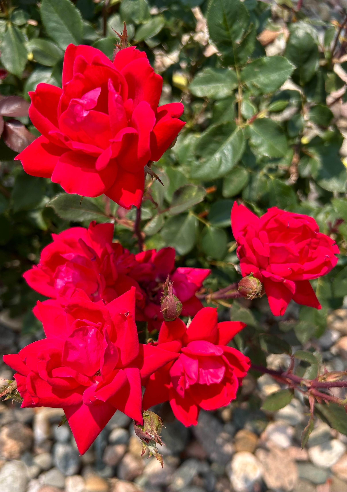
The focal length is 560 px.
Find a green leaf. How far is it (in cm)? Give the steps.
Position in the image: (302, 53)
Edge pixels: (298, 22), (306, 82)
Size in pixels = √((306 − 298)² + (82 − 22)²) = 61 px
Actual size ≈ 3.8 cm
Depth = focal length × actual size / size in pixels = 560 × 3.8 / 61 = 34.9 cm
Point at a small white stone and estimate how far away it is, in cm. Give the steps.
Position in the image: (327, 453)
Edge pixels: (310, 459), (345, 447)
Size in pixels = √((345 − 310)² + (459 − 447)²) = 37 px
Actual size ≈ 2.8 cm
Depth = focal length × actual size / size in pixels = 560 × 2.8 / 37 = 42.4 cm
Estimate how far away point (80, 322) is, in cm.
22.7
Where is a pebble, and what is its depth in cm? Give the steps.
Position in the image: (213, 438)
Edge pixels: (200, 412), (227, 462)
Size in pixels = √((227 − 200)² + (462 − 412)²) = 57 px
Actual size ≈ 4.3 cm
Depth = focal length × actual size / size in pixels = 560 × 4.3 / 57 = 42.2 cm
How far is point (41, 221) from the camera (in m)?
0.384
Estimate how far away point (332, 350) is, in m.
0.474
